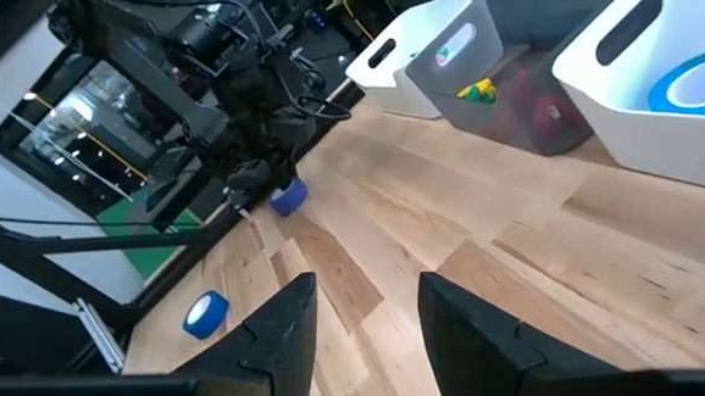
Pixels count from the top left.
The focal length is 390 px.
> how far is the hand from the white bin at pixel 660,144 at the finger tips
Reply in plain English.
20.4 centimeters in a straight line.
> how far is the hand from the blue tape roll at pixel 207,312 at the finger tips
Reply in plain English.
44.2 centimeters in a straight line.
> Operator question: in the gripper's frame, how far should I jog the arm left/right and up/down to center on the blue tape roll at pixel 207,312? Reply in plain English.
Move the gripper 17.4 centimeters to the left and 23.3 centimeters down.
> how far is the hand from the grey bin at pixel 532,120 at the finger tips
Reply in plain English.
24.5 centimeters in a straight line.
